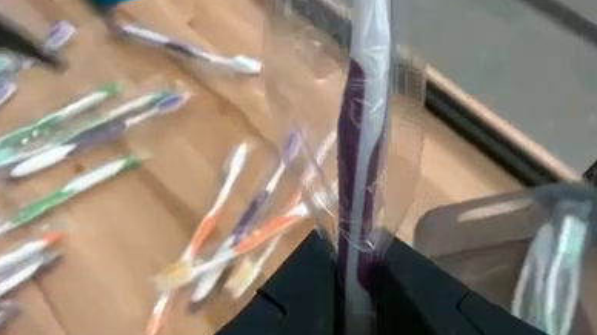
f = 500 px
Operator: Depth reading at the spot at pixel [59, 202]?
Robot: About 45.1 centimetres.
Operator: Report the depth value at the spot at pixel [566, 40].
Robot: About 157.3 centimetres.
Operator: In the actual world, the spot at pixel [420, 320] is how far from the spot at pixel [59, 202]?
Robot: About 44.7 centimetres.
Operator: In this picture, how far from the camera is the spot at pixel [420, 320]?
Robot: About 6.8 centimetres.
